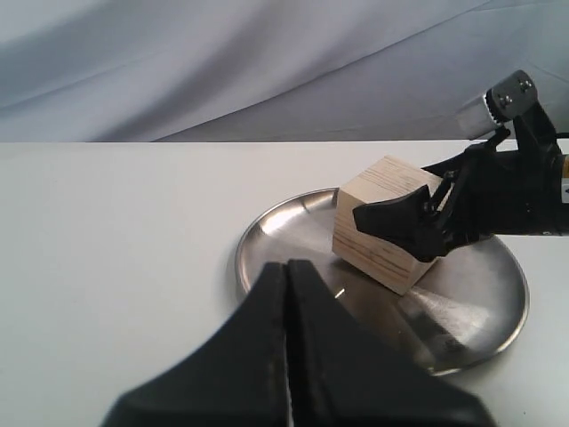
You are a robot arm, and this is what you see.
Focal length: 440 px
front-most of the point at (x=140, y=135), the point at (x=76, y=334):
The point at (x=76, y=334)
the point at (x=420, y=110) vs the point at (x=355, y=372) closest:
The point at (x=355, y=372)
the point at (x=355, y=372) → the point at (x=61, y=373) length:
32.7 centimeters
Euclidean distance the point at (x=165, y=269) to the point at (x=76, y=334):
9.1 centimeters
